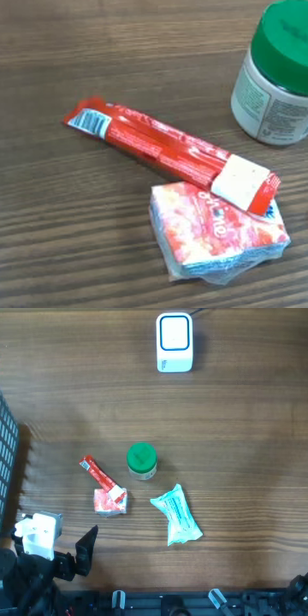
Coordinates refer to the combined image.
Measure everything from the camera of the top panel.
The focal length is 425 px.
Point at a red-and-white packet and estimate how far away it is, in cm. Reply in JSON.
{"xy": [215, 231], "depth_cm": 24.0}
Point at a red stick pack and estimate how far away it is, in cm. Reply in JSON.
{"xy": [175, 153], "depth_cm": 26.2}
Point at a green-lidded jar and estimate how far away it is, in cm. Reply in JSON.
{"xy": [298, 71], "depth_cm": 25.1}
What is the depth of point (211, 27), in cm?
37.5
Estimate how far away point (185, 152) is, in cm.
26.1
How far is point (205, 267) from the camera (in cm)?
23.3
